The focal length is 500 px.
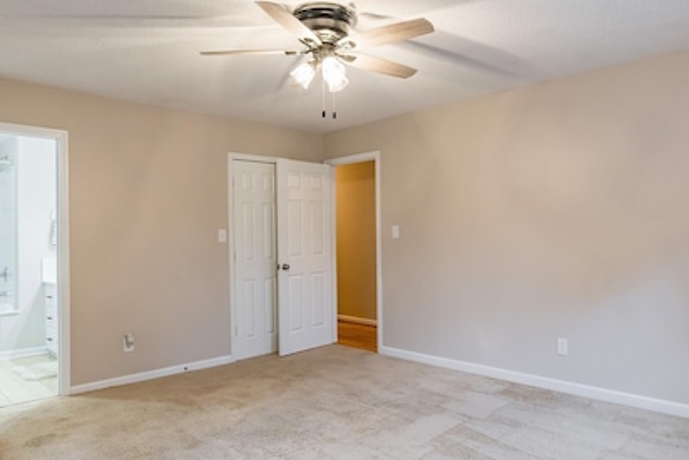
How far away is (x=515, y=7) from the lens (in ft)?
8.76

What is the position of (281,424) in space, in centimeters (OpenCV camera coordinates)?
(-41, 130, 323)

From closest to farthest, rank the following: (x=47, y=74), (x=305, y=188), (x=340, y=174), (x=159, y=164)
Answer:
1. (x=47, y=74)
2. (x=159, y=164)
3. (x=305, y=188)
4. (x=340, y=174)

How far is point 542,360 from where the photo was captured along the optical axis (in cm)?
388

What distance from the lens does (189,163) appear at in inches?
188

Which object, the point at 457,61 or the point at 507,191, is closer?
the point at 457,61

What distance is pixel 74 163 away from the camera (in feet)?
13.5

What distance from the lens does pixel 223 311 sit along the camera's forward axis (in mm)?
4937

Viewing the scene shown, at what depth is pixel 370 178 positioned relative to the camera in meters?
6.94

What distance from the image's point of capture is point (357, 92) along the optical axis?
422 centimetres

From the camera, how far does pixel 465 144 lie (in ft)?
14.6

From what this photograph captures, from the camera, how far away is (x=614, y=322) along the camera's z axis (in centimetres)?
350

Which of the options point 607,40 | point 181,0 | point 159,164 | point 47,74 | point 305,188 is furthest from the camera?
point 305,188

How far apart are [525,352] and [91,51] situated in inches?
150

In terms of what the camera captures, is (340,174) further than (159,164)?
Yes

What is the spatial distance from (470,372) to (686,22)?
2.97m

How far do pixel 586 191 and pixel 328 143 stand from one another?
301 centimetres

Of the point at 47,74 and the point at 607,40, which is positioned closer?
the point at 607,40

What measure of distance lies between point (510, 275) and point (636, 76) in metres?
1.70

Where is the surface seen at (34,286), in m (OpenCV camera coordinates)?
(-3.48, 0.66, 5.72)

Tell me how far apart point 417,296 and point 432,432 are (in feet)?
6.29

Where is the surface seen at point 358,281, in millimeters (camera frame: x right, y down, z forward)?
(215, 761, 7103)

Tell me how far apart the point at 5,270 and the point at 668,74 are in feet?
22.2
